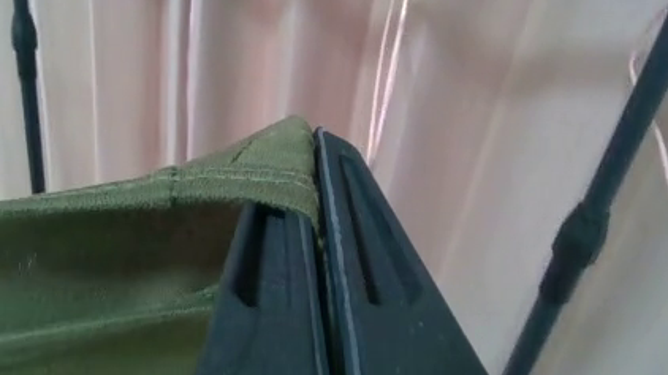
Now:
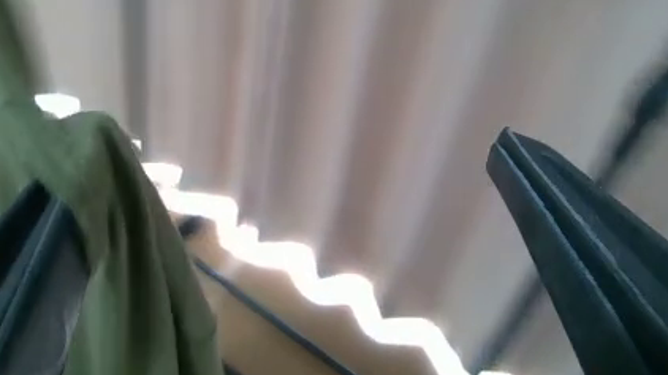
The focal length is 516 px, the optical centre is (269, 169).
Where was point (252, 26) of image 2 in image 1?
[165, 140]
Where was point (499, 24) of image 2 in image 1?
[413, 130]
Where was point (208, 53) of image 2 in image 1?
[121, 168]
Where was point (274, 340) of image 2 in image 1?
out of view
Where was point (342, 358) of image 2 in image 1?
out of view
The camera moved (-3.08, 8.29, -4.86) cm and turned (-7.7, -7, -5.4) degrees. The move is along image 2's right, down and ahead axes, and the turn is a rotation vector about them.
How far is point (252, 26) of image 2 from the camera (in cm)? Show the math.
Match in image 1: (165, 140)
Lens distortion: small
Corrected for the turn = (165, 140) rotated by (7.7, 7, 5.4) degrees = (235, 64)
Parallax in y = 64 - 26 = 38 px
Pixels from centre = 64 - 169 = -105 px
Depth = (focal length * move down - pixels from centre * move ahead) / parallax = (516 * 8.29 - (-105) * (-4.86)) / 38 = (4277.64 - 510.3) / 38 = 3767.34 / 38 = 99.1 cm
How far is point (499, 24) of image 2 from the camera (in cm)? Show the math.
Match in image 1: (413, 130)
Lens distortion: small
Corrected for the turn = (413, 130) rotated by (7.7, 7, 5.4) degrees = (494, 74)
Parallax in y = 74 - 24 = 50 px
Pixels from centre = 74 - 169 = -95 px
Depth = (focal length * move down - pixels from centre * move ahead) / parallax = (516 * 8.29 - (-95) * (-4.86)) / 50 = (4277.64 - 461.7) / 50 = 3815.94 / 50 = 76.3 cm
